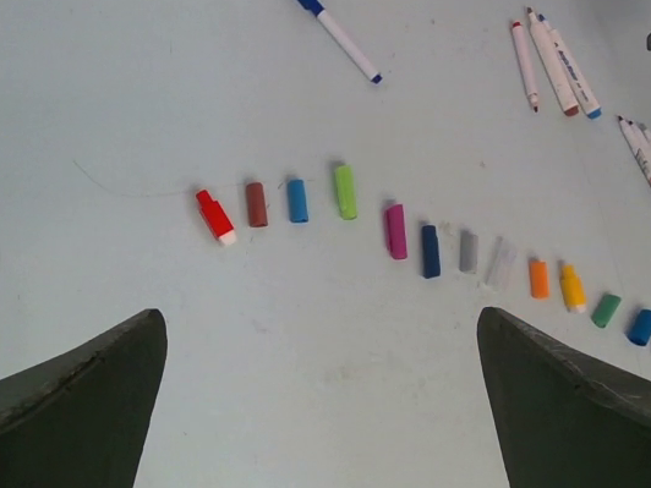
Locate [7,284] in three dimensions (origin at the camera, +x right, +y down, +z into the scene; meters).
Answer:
(-0.193, 0.025, 0.319)

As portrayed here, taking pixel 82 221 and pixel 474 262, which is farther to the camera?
pixel 474 262

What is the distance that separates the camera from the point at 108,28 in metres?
0.373

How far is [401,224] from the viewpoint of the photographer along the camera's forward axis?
0.401 meters

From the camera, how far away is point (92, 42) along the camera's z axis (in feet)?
1.205

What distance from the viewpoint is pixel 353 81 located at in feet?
1.398

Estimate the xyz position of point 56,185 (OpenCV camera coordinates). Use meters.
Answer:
(-0.173, -0.038, 0.340)

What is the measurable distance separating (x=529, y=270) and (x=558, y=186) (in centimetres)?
8.8

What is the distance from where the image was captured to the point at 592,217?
0.475m

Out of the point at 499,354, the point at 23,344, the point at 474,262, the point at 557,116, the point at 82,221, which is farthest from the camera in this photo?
the point at 557,116

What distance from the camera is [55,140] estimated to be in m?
0.345

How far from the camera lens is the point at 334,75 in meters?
0.422

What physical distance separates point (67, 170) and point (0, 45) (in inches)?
3.71

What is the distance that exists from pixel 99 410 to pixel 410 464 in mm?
315

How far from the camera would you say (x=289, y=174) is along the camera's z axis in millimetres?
392

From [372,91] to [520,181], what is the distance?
152mm

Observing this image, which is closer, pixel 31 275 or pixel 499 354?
pixel 499 354

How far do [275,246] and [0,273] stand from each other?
0.173 m

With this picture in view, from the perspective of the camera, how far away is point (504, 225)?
17.41 inches

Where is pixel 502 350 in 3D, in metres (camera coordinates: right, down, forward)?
(0.043, 0.026, 0.127)

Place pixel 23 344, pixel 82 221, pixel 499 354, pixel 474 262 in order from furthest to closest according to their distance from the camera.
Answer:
pixel 474 262
pixel 82 221
pixel 23 344
pixel 499 354

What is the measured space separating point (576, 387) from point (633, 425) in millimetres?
17

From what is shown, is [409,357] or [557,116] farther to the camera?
[557,116]
